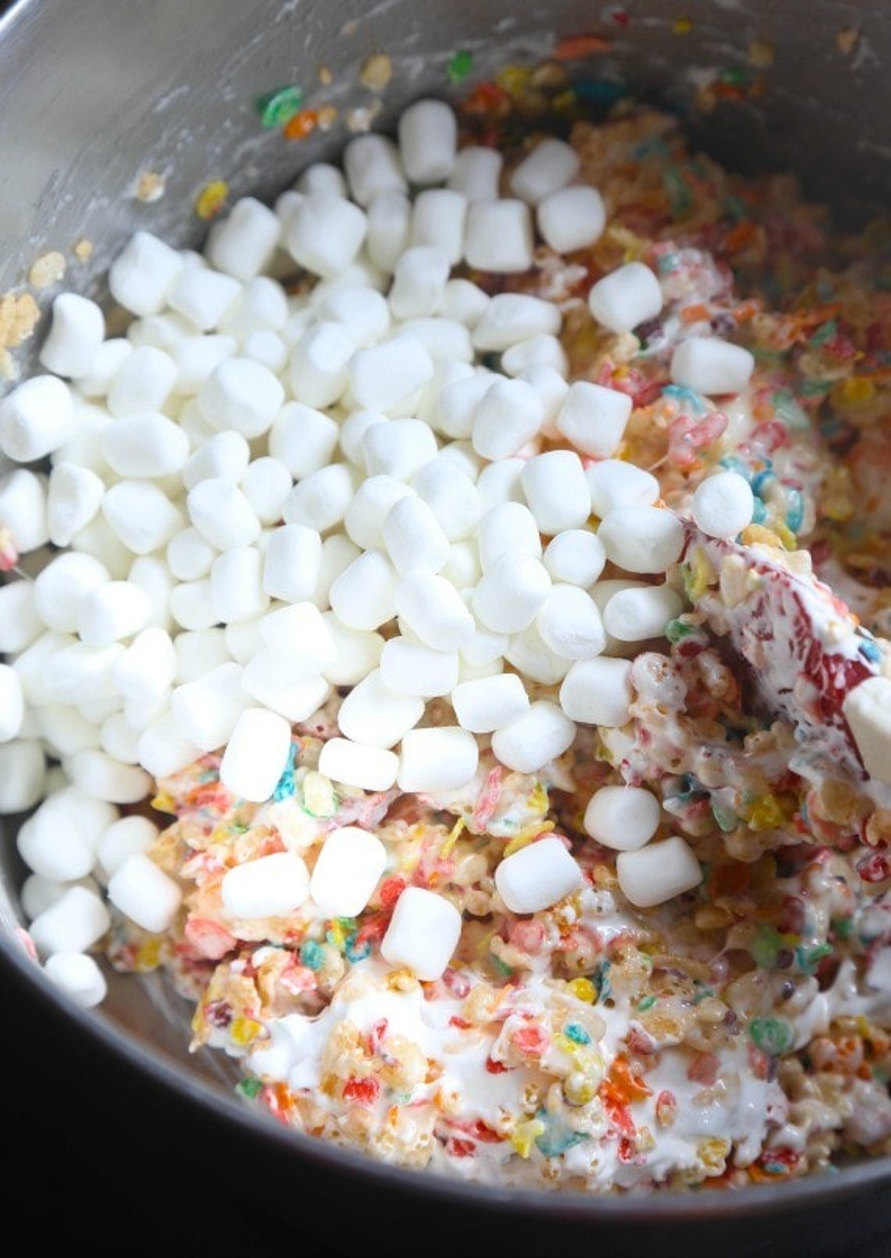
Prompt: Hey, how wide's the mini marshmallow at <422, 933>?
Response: 1.1 centimetres

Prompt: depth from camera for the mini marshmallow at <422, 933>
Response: 31.4 centimetres

